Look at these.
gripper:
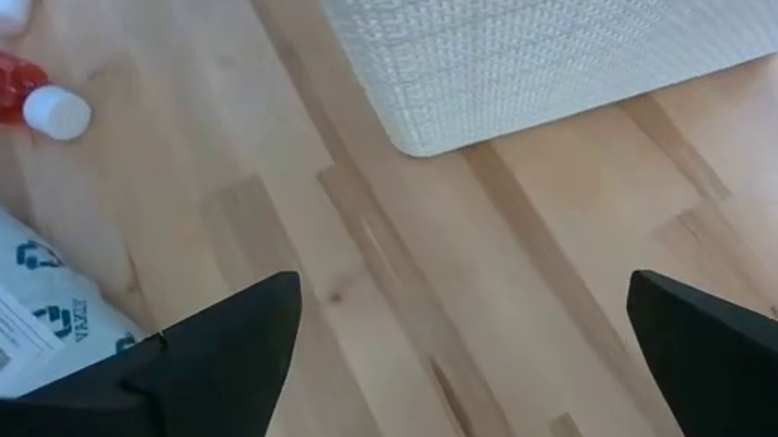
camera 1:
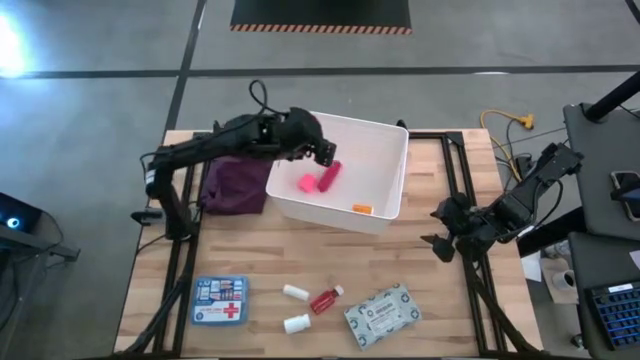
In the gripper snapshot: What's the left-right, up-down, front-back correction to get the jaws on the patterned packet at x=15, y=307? Left 21.4 centimetres, down 6.8 centimetres and forward 10.9 centimetres
